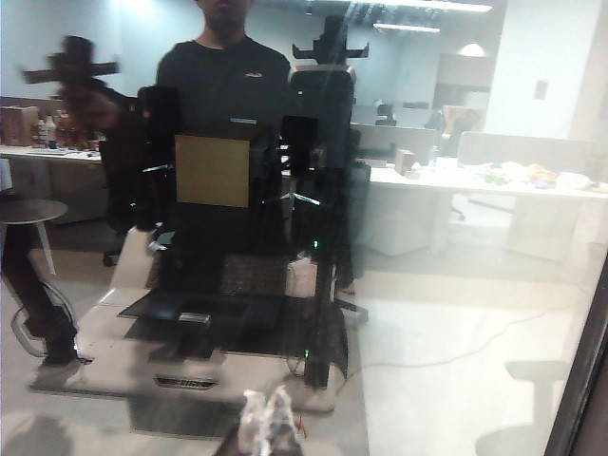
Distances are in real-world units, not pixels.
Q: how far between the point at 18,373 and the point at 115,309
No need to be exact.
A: 29 cm
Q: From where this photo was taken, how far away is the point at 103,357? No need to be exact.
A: Maybe 106 cm.
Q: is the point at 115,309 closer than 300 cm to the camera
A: Yes.
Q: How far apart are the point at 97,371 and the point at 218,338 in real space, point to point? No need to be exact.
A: approx 29 cm
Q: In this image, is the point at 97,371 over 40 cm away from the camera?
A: Yes.
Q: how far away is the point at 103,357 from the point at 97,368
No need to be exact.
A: It's about 4 cm.
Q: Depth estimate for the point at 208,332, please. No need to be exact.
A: It's roughly 111 cm from the lens.
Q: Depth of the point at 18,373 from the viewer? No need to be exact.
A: Estimated at 102 cm.
